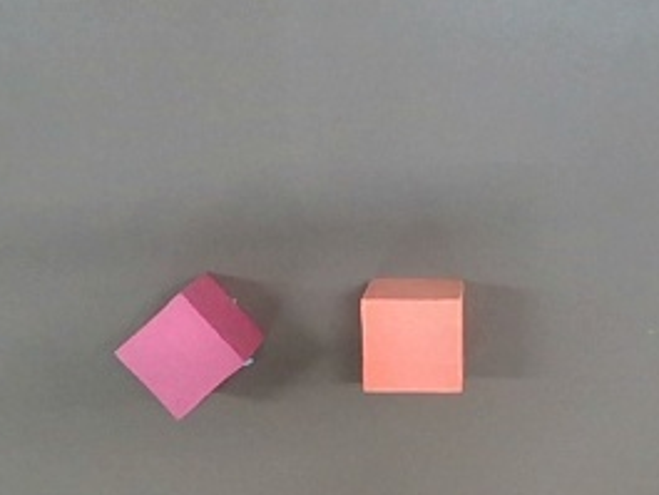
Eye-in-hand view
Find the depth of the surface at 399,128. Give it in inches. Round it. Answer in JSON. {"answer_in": 25}
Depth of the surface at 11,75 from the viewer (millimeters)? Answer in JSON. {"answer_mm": 663}
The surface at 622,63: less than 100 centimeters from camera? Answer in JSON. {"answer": true}
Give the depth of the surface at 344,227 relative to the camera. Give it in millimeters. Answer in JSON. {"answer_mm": 647}
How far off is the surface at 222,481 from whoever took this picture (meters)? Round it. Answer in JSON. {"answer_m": 0.70}
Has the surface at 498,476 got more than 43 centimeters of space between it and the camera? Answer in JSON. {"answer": true}
